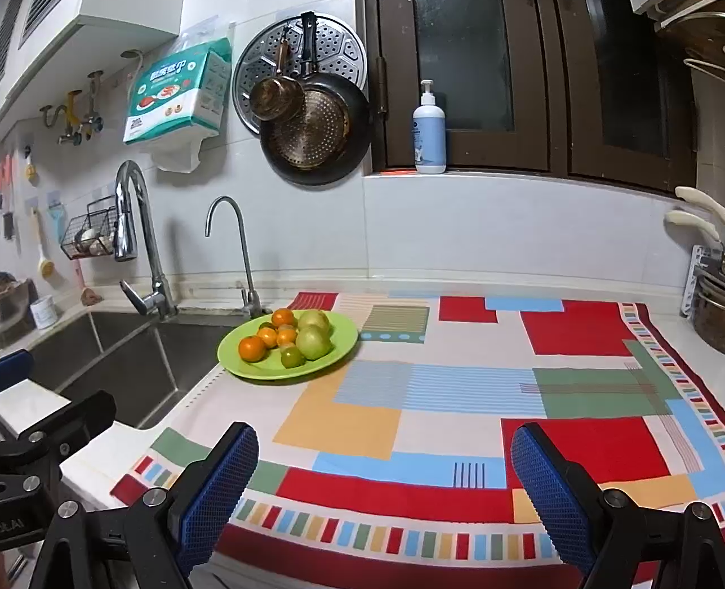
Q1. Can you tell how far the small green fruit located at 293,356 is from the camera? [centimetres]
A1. Estimated at 46.5 centimetres.

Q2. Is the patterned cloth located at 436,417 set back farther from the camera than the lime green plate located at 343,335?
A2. no

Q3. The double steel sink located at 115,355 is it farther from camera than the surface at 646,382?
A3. yes

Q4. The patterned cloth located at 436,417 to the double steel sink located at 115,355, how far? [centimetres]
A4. Roughly 68.6 centimetres.

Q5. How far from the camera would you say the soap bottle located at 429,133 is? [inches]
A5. Roughly 23.1 inches from the viewpoint.

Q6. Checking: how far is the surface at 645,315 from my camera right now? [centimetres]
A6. 52.0 centimetres from the camera.

